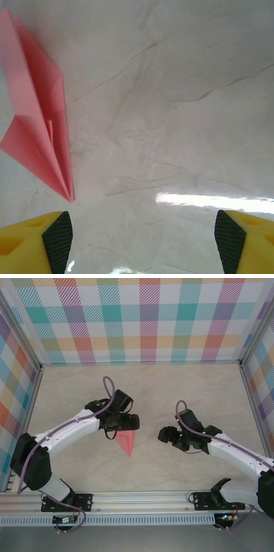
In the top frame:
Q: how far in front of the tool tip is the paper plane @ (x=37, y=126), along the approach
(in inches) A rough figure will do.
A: Approx. 7 inches.
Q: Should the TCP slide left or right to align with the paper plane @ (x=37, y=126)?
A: Left.
